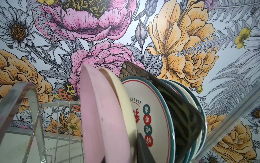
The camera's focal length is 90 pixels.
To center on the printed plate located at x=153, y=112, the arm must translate right.
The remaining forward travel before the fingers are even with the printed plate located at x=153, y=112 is 60 mm.
